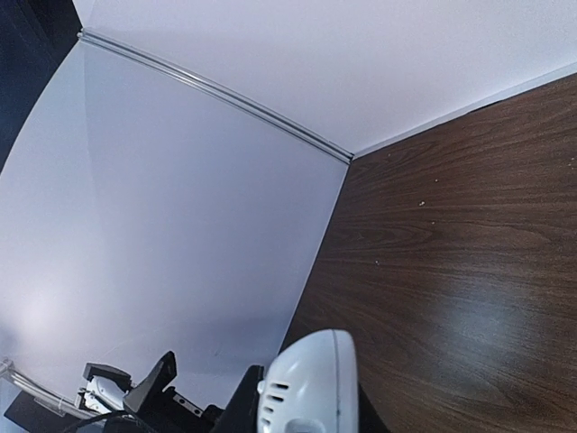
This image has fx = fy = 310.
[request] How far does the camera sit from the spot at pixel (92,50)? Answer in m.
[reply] 0.696 m
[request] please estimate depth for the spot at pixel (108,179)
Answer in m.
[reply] 0.709 m
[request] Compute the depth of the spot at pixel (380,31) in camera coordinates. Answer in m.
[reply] 0.440 m
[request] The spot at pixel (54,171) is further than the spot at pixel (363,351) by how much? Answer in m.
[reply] 0.172 m
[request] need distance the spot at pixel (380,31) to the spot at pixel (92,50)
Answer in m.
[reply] 0.822 m
